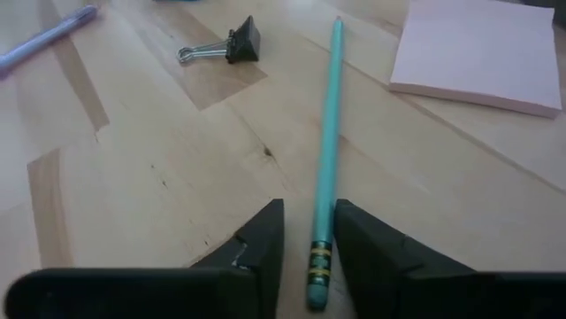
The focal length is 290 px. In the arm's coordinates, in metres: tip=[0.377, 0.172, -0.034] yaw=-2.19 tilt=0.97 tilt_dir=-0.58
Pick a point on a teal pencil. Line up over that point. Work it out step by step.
Teal pencil: at (327, 133)
Spot straight below the gripper: (311, 210)
Offset right in the picture ~ 0.007 m
Offset up in the picture ~ 0.023 m
Picture right, in the arm's axes = (cos(yaw), sin(yaw)) = (cos(-2.19), sin(-2.19)) = (-0.580, -0.814)
Picture up, in the arm's axes = (-sin(yaw), cos(yaw)) = (0.814, -0.580)
Move = offset right * picture right + offset up * picture up = 0.007 * (-0.580, -0.814) + 0.023 * (0.814, -0.580) = (0.015, -0.019) m
Goal = tip + move = (0.377, 0.172) + (0.015, -0.019) = (0.392, 0.153) m
Length of the move = sqrt(0.015**2 + (-0.019)**2) = 0.024 m
Lined up already (within 0.02 m)? 0.024 >= 0.02, so no
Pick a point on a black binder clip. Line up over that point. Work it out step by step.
Black binder clip: at (232, 44)
Spot straight below the gripper: (311, 210)
Offset right in the picture ~ -0.036 m
Offset up in the picture ~ 0.084 m
Picture right, in the arm's axes = (cos(yaw), sin(yaw)) = (cos(-2.19), sin(-2.19)) = (-0.580, -0.814)
Picture up, in the arm's axes = (-sin(yaw), cos(yaw)) = (0.814, -0.580)
Move = offset right * picture right + offset up * picture up = -0.036 * (-0.580, -0.814) + 0.084 * (0.814, -0.580) = (0.089, -0.019) m
Goal = tip + move = (0.377, 0.172) + (0.089, -0.019) = (0.466, 0.153) m
Length of the move = sqrt(0.089**2 + (-0.019)**2) = 0.091 m
Lined up already (within 0.02 m)? 0.091 >= 0.02, so no
